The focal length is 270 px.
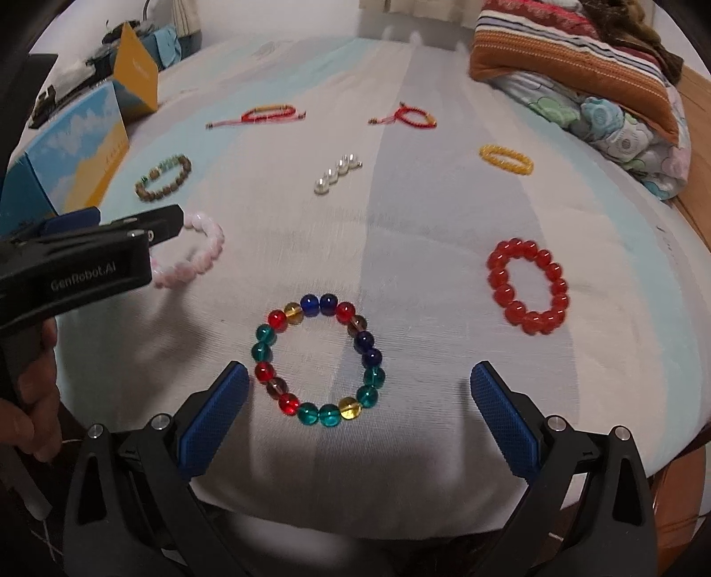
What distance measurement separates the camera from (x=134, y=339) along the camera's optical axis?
12.7 centimetres

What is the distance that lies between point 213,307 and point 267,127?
0.235m

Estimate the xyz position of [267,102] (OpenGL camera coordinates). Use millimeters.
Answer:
(-144, 286, -328)

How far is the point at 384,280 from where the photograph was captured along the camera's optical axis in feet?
0.545

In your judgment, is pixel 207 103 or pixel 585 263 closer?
pixel 585 263

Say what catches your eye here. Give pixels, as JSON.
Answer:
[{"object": "multicoloured glass bead bracelet", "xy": [320, 304]}, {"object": "red bead bracelet", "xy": [529, 289]}]

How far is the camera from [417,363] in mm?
142

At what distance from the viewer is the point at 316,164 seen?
0.223m

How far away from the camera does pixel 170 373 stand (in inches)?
4.80

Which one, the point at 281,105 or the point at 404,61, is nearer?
the point at 281,105

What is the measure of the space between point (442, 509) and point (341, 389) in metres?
0.083

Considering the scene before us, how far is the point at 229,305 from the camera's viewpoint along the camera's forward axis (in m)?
0.147

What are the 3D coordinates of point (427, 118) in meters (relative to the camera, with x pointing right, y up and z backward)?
(0.088, 0.233, -0.312)

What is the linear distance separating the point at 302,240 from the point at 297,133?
16.2cm

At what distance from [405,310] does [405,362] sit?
31mm

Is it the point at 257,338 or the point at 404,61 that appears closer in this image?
the point at 257,338

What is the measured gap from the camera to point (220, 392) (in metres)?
0.086

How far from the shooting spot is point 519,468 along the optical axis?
61 mm
